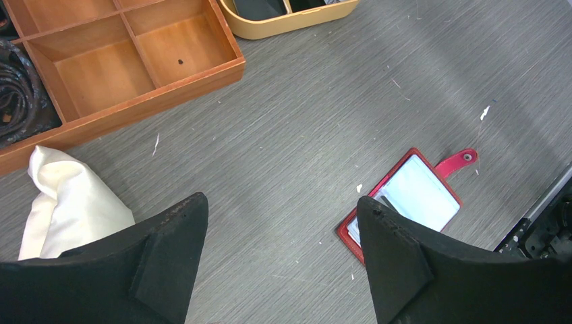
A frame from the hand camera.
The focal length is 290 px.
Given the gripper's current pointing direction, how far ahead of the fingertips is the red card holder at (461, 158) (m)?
Approximately 0.166 m.

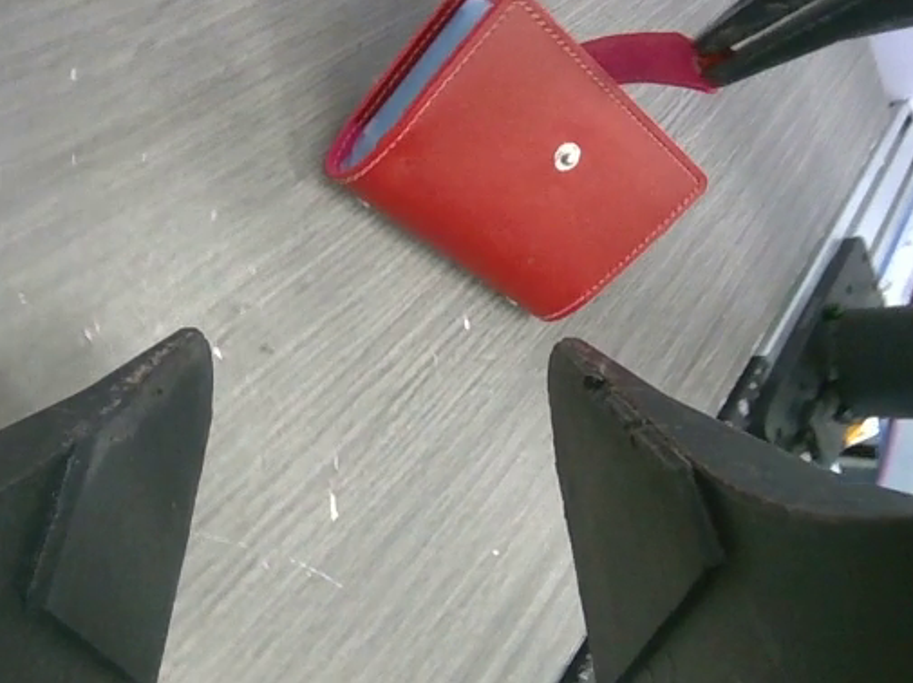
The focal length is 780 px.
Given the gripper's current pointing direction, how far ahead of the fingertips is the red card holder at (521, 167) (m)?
Approximately 0.088 m.

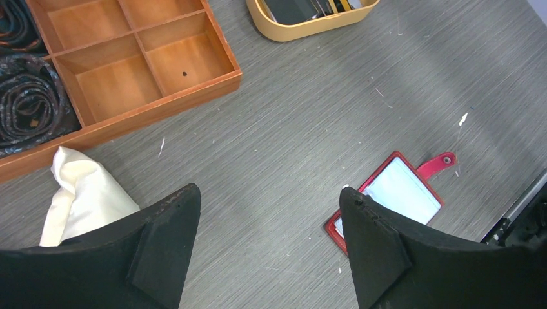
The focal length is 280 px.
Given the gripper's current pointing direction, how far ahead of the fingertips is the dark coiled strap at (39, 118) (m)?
Approximately 0.128 m.

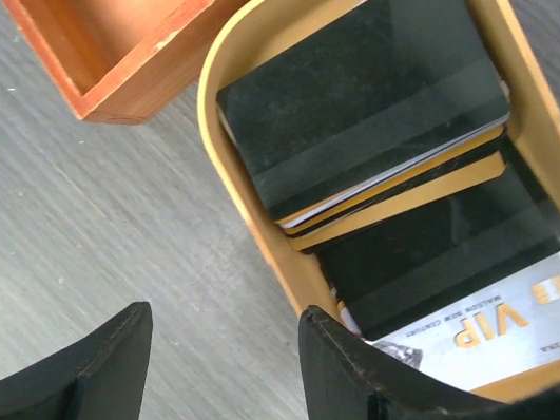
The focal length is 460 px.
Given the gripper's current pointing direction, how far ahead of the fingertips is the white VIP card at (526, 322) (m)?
Approximately 0.009 m.

